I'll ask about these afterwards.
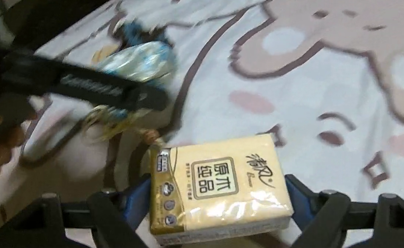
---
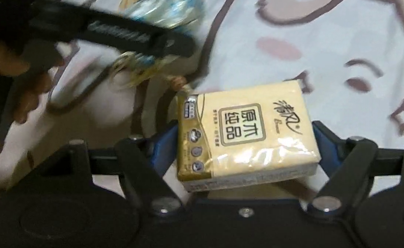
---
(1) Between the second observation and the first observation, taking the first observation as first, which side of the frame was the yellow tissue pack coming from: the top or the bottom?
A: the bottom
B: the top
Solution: A
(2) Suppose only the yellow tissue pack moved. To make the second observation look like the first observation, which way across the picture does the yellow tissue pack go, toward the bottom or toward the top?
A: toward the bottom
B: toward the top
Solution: A
